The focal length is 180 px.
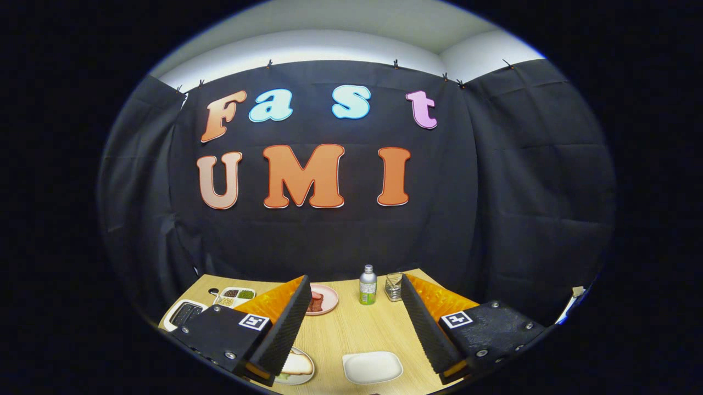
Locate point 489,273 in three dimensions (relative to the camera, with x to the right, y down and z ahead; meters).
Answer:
(0.743, 0.436, 0.719)

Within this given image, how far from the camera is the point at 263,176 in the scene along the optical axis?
73.0cm

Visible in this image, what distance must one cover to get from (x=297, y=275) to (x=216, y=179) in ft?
2.284

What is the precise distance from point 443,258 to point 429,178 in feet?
1.681

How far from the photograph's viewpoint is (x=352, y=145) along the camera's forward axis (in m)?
0.764

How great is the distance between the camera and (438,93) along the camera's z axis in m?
0.789

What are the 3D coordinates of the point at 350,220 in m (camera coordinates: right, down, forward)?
(-0.024, 0.080, 0.813)

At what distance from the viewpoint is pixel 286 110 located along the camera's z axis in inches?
27.38

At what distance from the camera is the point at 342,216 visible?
80.7 cm

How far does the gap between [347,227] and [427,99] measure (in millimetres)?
912

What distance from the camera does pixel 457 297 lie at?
9.0 cm

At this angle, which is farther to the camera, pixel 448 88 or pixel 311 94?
pixel 448 88

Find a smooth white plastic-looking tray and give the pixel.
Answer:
[372, 367]

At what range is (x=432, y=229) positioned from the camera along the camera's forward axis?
86.8 centimetres

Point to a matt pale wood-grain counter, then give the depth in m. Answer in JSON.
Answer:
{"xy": [351, 329], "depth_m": 0.427}

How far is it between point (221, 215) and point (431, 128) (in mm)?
1210

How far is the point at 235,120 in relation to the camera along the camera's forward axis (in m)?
0.664

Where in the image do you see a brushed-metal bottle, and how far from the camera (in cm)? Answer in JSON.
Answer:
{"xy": [368, 285], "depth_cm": 54.1}

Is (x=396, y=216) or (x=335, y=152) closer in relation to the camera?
(x=335, y=152)
